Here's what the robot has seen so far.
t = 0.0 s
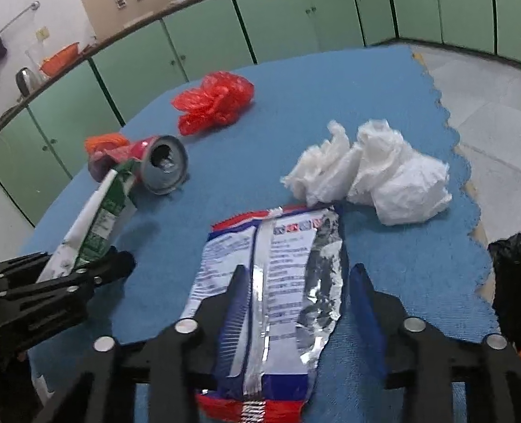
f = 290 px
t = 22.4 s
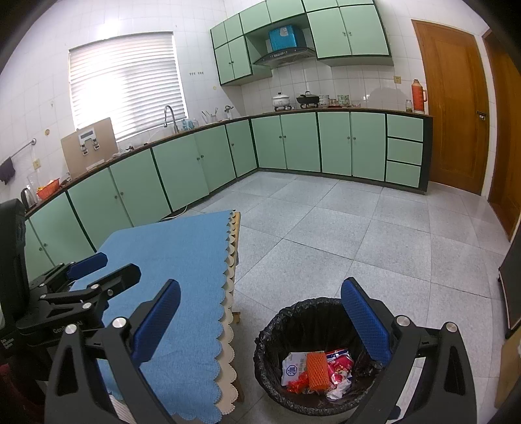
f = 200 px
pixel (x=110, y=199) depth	131.7 centimeters
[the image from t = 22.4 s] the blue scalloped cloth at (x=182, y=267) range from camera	42.8 centimeters
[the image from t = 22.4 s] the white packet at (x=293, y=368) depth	47.4 centimeters
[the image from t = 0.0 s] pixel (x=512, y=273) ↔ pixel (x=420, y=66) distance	32.0 centimeters
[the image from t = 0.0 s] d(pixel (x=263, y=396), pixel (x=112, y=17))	186.3 centimeters
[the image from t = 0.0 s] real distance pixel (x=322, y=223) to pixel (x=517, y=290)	40.7 centimeters
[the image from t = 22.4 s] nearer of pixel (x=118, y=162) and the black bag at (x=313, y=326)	the black bag at (x=313, y=326)
